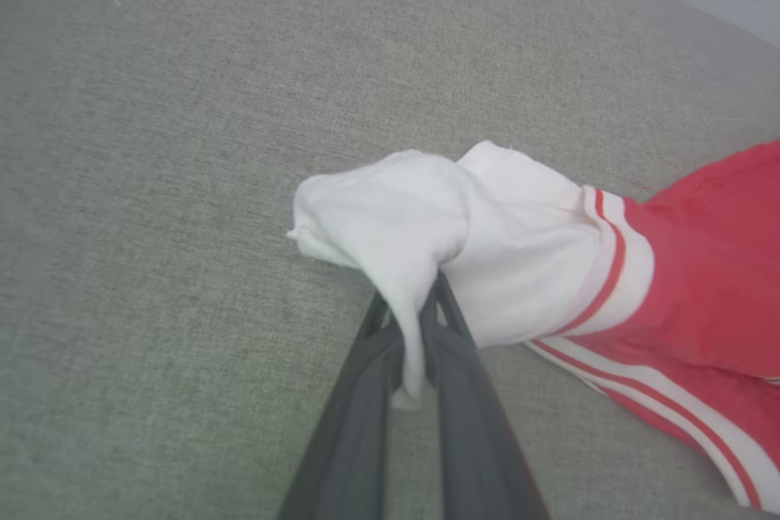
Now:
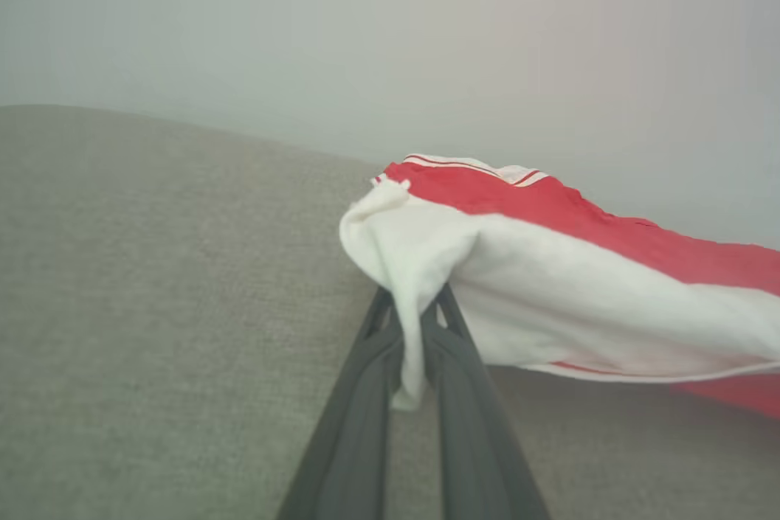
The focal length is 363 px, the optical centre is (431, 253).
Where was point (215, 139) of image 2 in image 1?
out of view
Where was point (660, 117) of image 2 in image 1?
out of view
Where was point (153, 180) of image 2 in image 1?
out of view
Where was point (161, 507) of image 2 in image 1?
[293, 67]
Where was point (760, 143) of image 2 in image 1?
out of view
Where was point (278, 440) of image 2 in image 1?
[370, 51]
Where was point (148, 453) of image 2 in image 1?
[280, 40]
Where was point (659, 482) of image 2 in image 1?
[664, 148]
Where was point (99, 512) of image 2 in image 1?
[252, 62]
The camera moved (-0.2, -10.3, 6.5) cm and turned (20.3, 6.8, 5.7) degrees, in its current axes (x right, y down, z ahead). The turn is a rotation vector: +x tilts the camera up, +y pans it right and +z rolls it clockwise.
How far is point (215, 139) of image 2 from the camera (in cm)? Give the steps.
In image 1: out of view, so can't triangulate
Estimated depth ≈ 30.6 cm
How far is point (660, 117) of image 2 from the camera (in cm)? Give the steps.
In image 1: out of view, so can't triangulate
Estimated depth ≈ 47.6 cm
